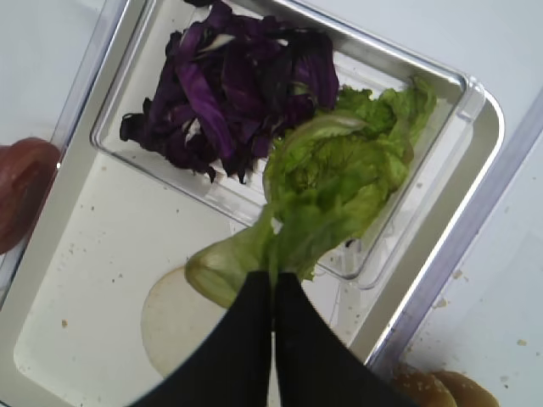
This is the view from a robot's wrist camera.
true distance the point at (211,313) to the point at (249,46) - 7.4 in
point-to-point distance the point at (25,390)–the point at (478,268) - 14.3 in
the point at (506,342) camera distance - 11.1 in
